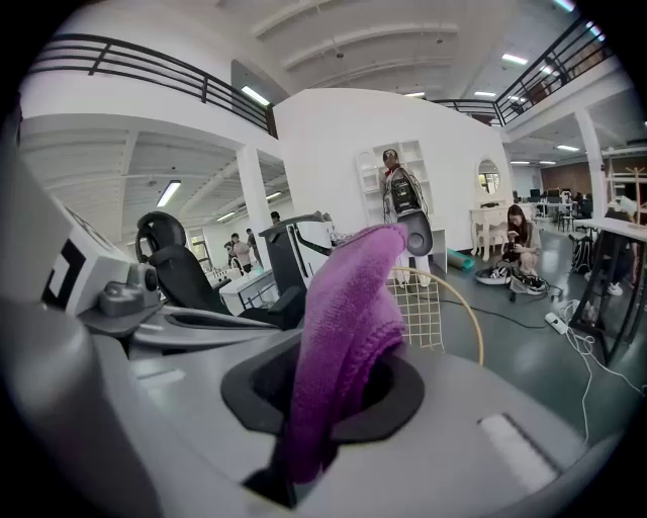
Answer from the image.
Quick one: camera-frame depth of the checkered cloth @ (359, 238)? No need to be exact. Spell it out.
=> not in this picture
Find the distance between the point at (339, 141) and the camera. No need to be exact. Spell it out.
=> two hundred five centimetres
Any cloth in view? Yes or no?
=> yes
